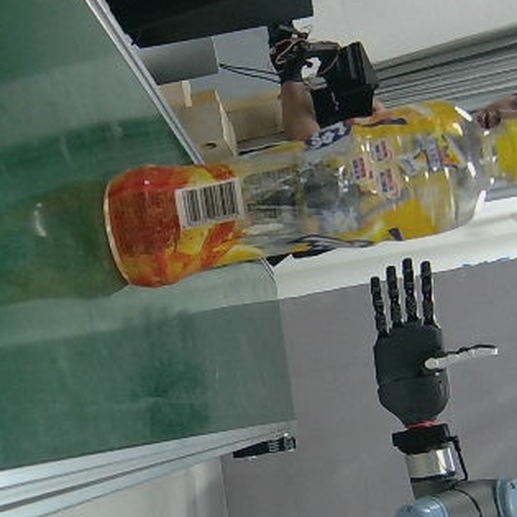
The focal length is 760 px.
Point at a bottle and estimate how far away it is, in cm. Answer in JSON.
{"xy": [406, 173], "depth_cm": 38.1}
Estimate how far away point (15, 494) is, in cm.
24.5
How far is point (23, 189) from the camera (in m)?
0.288
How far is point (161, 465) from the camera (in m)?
0.430
